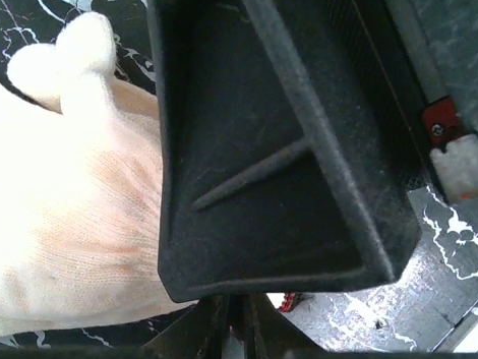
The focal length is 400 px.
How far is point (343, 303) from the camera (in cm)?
19.7
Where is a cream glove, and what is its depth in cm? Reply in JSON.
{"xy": [41, 196], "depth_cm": 17.0}
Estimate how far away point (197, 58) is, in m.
0.082
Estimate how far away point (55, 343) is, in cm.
19.4
